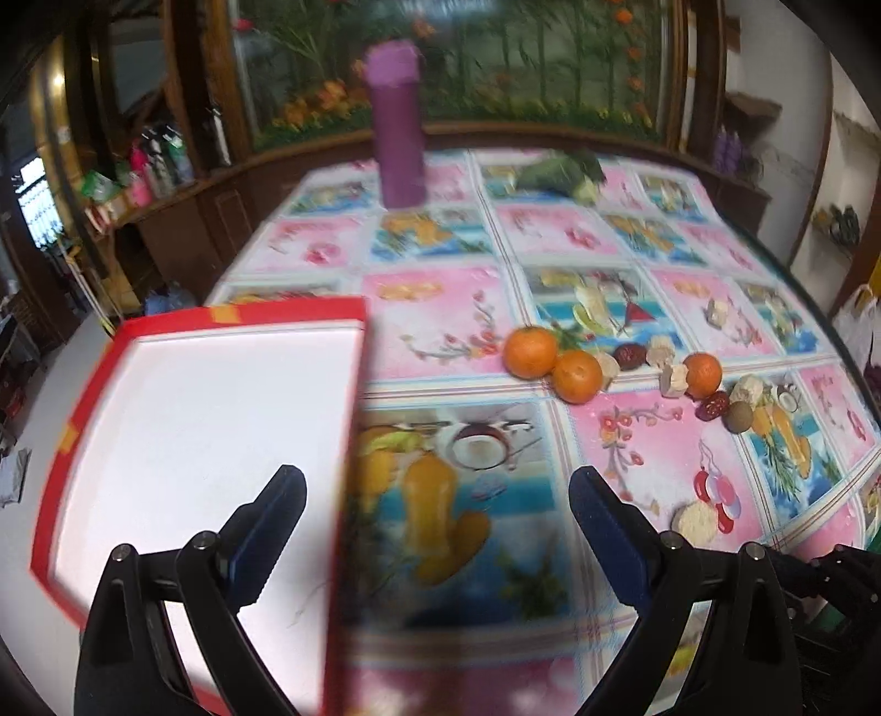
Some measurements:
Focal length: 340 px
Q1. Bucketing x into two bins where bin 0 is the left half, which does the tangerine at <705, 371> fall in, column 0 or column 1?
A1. Column 1

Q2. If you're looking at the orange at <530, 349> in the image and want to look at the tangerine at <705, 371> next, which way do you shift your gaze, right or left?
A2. Right

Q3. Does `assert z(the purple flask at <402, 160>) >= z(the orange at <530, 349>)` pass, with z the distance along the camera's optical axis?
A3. Yes

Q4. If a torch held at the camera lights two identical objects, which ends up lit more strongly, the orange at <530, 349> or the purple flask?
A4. The orange

